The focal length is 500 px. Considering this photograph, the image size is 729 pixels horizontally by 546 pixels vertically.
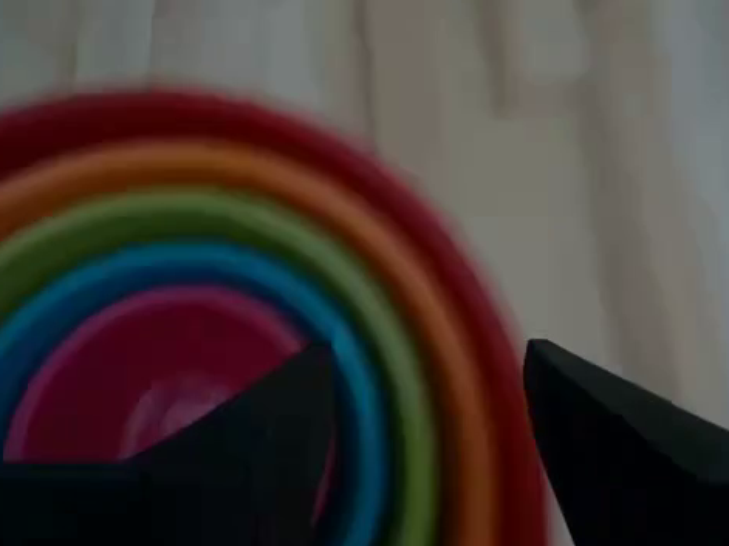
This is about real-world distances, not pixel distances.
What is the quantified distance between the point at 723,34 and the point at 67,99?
341mm

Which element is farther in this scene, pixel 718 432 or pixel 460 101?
pixel 460 101

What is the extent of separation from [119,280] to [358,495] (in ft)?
0.37

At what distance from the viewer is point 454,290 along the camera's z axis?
6.10 inches

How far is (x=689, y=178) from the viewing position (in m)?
0.26

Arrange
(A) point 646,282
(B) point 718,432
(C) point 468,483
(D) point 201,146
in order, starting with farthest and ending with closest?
(A) point 646,282 > (D) point 201,146 > (C) point 468,483 > (B) point 718,432

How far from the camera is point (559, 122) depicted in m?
0.27

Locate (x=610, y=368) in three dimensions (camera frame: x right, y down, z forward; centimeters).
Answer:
(11.6, 4.5, 23.2)

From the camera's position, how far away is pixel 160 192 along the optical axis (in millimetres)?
178

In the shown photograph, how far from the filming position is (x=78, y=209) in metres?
0.18

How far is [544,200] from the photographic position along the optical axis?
0.26 m

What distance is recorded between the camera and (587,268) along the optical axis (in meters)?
0.25

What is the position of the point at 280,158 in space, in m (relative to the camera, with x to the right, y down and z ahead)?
(-0.028, -0.039, 0.172)

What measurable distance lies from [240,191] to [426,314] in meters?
0.08

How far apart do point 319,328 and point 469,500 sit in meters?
0.07

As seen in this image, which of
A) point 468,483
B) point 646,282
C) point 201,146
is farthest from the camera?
point 646,282

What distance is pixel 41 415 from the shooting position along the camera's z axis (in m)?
0.17

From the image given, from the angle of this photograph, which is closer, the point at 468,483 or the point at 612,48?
the point at 468,483

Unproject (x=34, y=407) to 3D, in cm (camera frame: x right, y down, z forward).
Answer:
(-11.4, 4.7, 17.4)

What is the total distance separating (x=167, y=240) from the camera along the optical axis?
0.606 feet

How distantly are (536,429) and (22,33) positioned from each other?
352 mm

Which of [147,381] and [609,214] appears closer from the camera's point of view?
[147,381]

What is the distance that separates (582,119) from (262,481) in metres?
0.27
